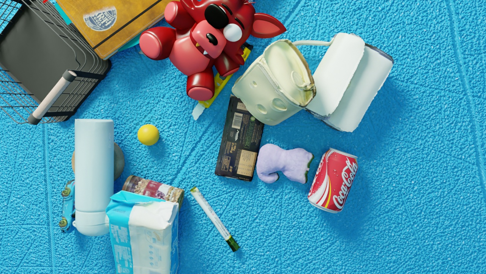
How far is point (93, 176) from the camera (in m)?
0.595
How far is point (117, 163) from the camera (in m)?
0.662
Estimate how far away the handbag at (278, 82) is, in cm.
58.2
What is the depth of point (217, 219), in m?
0.660
